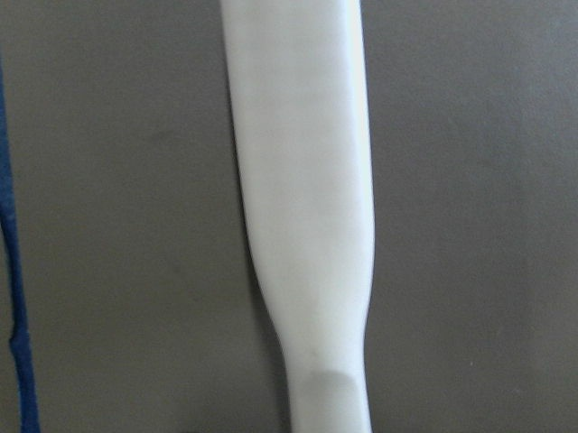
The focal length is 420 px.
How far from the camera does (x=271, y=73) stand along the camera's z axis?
0.161m

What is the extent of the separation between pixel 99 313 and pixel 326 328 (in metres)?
0.104

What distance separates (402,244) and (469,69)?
8.0 centimetres

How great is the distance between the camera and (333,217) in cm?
16.0

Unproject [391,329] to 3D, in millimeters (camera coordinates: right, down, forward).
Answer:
(46, 52, 190)

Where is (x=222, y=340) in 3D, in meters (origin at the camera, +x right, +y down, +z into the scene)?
(-0.031, 0.057, 0.190)

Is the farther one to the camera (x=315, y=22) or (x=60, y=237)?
(x=60, y=237)

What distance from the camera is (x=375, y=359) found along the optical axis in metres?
0.191

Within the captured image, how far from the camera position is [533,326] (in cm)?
19.0

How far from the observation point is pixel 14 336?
190 mm

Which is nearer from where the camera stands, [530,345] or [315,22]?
[315,22]

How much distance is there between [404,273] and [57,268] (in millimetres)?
156

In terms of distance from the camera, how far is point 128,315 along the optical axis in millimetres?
189

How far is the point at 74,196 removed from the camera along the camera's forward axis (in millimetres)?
184

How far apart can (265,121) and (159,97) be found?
0.168 ft

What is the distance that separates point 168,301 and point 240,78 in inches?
4.05

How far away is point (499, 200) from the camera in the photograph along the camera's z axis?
18.4 centimetres

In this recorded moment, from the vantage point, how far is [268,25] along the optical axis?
6.32 inches

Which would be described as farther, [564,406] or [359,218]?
[564,406]

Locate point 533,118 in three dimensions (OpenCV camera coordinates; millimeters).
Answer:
(105, -42, 180)

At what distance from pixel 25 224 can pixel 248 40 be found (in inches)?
4.98
